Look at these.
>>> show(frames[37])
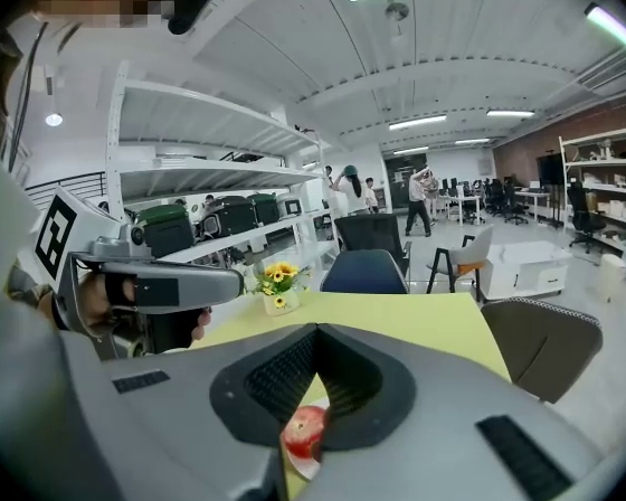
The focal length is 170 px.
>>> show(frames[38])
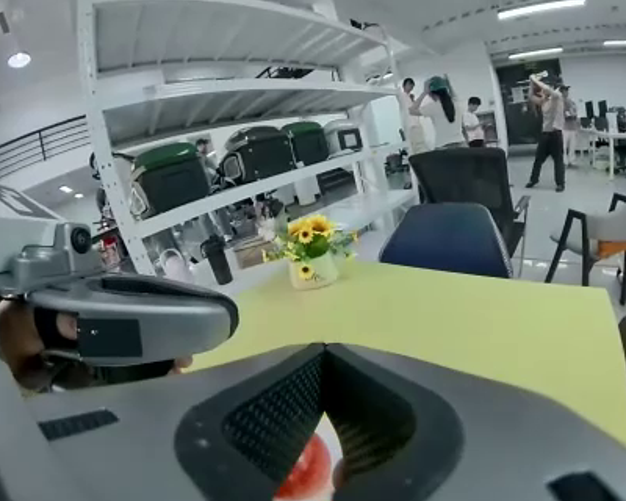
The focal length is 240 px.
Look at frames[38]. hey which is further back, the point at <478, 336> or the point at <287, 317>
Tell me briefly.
The point at <287, 317>.

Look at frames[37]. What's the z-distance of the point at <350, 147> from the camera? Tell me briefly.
Roughly 4.96m.

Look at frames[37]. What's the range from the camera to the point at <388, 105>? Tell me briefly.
Roughly 2.59m.

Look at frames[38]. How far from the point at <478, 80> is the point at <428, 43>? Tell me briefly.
roughly 1.35m

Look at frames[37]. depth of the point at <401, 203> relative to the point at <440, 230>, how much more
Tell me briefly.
Around 1.63m, I think.

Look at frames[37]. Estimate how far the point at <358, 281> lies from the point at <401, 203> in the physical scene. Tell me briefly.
About 5.33m, straight-line.

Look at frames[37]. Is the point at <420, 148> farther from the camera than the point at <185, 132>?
yes

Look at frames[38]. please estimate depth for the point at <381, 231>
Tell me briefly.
2.45m, roughly.

